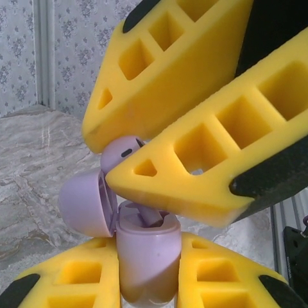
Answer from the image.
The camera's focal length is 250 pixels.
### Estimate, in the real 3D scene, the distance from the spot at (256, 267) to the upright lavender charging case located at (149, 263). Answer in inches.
1.1 in

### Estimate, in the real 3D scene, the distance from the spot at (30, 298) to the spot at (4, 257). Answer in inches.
13.8 in

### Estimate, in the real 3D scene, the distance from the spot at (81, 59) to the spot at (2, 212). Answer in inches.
20.7 in

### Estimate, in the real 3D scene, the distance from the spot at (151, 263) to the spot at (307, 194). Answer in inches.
26.7 in

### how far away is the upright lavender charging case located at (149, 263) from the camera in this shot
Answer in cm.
6.7 cm

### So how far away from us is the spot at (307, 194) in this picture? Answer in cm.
62.9 cm

